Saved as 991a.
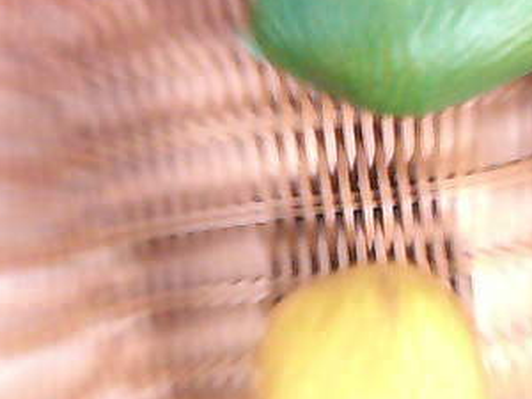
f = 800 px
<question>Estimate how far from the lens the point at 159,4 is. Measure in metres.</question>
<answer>approximately 0.239 m</answer>
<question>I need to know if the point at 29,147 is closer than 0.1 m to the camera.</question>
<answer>no</answer>
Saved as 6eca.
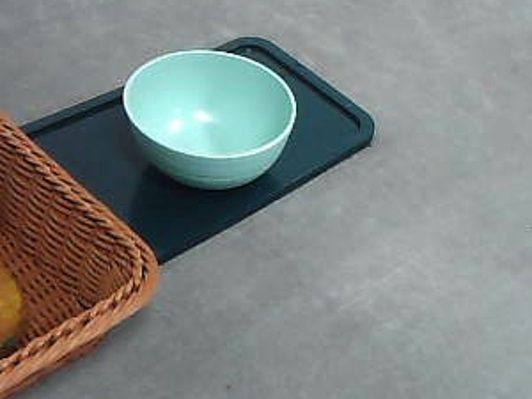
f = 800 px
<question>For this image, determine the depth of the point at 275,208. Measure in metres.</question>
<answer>approximately 0.603 m</answer>
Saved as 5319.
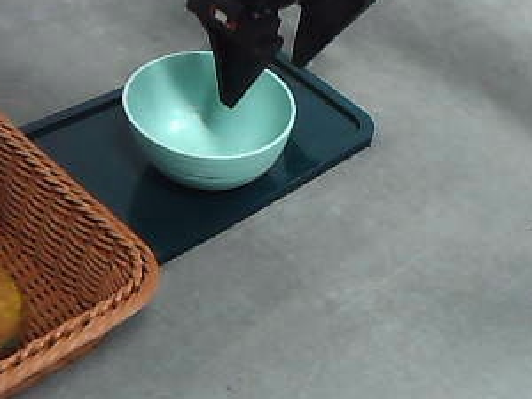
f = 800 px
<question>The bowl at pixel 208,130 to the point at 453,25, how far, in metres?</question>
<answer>approximately 0.310 m</answer>
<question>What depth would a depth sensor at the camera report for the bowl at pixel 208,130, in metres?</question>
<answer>approximately 0.644 m</answer>
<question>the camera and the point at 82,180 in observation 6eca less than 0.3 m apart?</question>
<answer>no</answer>
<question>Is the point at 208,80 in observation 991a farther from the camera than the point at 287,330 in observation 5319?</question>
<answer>no</answer>
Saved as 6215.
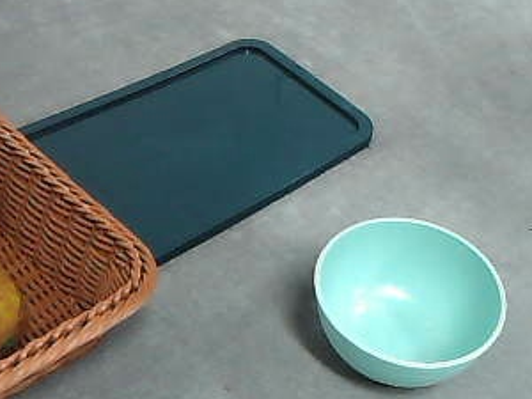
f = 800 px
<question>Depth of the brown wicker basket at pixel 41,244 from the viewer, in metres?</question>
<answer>approximately 0.521 m</answer>
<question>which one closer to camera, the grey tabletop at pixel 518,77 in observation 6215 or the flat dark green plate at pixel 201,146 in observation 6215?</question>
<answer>the flat dark green plate</answer>
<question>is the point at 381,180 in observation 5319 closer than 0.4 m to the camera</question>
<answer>no</answer>
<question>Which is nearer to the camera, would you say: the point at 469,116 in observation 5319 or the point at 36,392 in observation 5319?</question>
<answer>the point at 36,392 in observation 5319</answer>
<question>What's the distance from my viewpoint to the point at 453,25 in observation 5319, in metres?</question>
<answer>approximately 0.813 m</answer>
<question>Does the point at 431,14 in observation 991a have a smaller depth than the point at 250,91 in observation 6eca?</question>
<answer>yes</answer>
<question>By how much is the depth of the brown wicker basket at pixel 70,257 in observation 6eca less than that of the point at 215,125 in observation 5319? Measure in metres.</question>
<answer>0.138 m</answer>
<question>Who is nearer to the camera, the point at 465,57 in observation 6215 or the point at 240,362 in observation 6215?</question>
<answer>the point at 240,362 in observation 6215</answer>
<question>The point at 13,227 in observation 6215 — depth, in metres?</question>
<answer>approximately 0.539 m</answer>
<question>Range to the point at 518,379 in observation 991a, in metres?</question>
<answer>approximately 0.223 m</answer>
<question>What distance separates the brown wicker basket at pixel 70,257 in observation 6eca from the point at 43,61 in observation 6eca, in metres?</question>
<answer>approximately 0.253 m</answer>
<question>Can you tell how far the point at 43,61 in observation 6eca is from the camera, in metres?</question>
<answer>approximately 0.703 m</answer>
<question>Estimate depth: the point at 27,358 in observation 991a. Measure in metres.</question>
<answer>approximately 0.206 m</answer>
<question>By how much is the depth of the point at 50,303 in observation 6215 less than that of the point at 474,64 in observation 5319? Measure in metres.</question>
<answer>0.261 m</answer>
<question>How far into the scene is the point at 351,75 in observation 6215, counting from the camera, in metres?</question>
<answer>approximately 0.737 m</answer>
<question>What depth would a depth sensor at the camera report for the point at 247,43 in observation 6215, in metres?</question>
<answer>approximately 0.744 m</answer>
